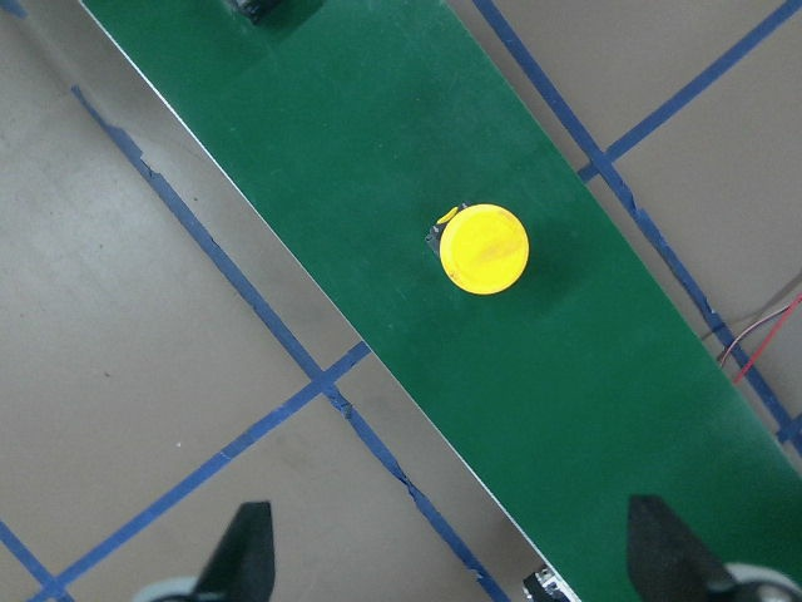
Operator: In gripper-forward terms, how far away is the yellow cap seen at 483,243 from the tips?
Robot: Around 0.13 meters
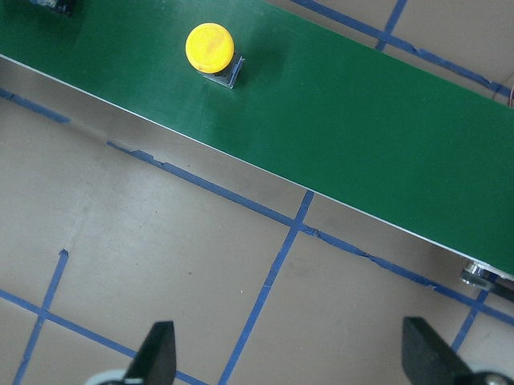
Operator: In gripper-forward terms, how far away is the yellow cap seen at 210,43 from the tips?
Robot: Around 0.18 meters
